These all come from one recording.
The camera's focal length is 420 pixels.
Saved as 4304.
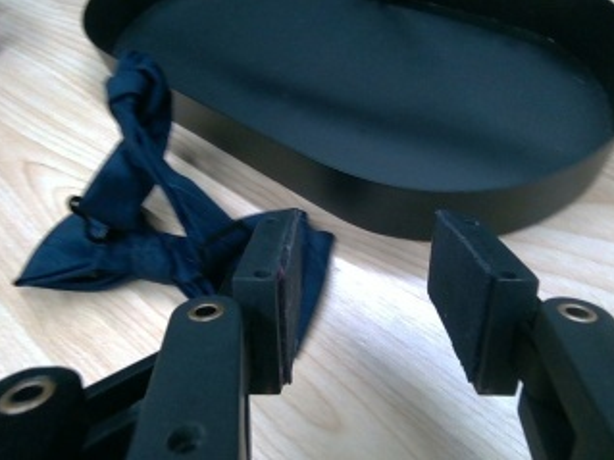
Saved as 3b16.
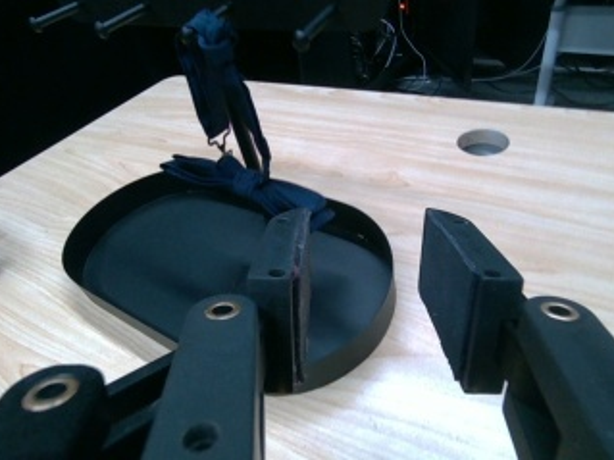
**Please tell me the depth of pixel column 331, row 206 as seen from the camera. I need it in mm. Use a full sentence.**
Pixel column 331, row 206 has a depth from the camera of 334 mm.

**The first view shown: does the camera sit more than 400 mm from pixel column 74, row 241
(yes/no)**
no

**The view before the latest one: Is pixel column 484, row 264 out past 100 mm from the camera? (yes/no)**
no

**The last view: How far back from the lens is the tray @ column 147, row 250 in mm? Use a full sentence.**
The tray @ column 147, row 250 is at a depth of 381 mm.

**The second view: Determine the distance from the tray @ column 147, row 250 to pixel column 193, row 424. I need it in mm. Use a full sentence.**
The distance of the tray @ column 147, row 250 from pixel column 193, row 424 is about 356 mm.

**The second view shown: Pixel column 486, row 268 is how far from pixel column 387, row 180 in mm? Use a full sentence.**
Between pixel column 387, row 180 and pixel column 486, row 268, the distance is 325 mm.

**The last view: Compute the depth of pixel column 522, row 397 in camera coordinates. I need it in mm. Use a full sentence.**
The depth of pixel column 522, row 397 is 69 mm.

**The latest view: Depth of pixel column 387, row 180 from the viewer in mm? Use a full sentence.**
Along the camera's viewing axis, pixel column 387, row 180 is 391 mm out.

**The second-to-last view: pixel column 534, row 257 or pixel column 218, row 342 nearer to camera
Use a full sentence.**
Comparing pixel column 534, row 257 and pixel column 218, row 342, the smaller distance from the camera belongs to pixel column 218, row 342.

